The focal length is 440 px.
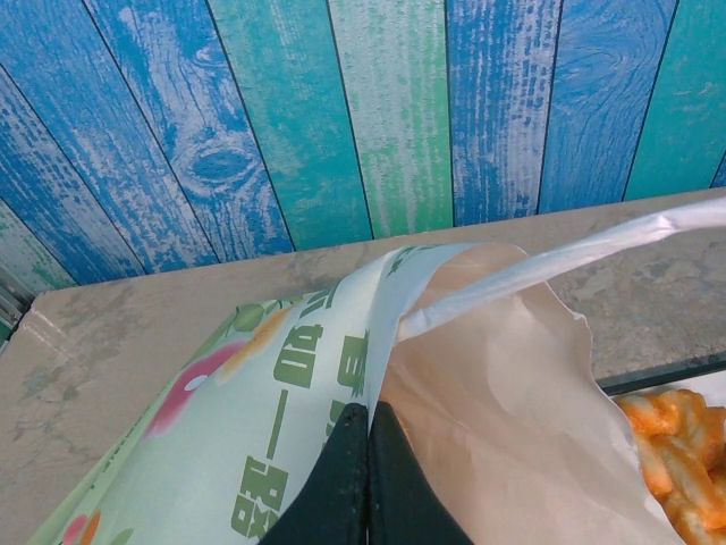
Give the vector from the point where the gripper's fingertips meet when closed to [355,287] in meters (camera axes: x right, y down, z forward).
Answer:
(-0.004, -0.028, 0.054)

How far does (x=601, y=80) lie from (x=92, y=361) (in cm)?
56.5

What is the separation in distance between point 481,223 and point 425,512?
0.46m

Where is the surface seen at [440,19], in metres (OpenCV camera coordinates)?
(0.063, -0.211, 0.367)

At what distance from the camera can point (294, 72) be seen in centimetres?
39.2

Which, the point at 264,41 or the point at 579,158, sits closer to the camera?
the point at 264,41

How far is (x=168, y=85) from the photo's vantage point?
15.58 inches

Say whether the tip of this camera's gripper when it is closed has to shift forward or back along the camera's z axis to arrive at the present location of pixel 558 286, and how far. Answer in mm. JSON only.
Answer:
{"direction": "forward", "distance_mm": 318}

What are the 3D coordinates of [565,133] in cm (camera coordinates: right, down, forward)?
(20.0, -13.9, 43.9)

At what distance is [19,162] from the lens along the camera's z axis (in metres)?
0.44

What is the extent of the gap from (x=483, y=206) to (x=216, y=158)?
0.955ft

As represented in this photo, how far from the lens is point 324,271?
18.85 inches

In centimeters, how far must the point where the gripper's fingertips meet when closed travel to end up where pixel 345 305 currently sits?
5.5

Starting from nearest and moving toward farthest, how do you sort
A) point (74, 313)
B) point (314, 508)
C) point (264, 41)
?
point (314, 508) < point (264, 41) < point (74, 313)

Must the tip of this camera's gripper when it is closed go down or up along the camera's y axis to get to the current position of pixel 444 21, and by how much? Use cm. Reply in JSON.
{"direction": "up", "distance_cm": 24.4}

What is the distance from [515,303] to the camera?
160mm

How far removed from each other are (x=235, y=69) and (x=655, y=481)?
17.28 inches

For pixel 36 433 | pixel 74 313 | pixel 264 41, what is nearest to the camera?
pixel 264 41

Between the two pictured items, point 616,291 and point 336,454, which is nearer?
point 336,454

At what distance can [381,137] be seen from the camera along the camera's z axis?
0.44 m

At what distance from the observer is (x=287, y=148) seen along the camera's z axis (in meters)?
0.44

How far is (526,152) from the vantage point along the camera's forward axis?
0.45 m

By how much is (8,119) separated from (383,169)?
1.176 ft

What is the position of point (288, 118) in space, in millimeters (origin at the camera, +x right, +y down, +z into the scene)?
(-73, -147, 422)

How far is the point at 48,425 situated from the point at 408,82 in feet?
1.50

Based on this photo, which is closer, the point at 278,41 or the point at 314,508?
the point at 314,508

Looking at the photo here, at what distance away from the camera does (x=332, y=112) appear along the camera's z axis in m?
0.42
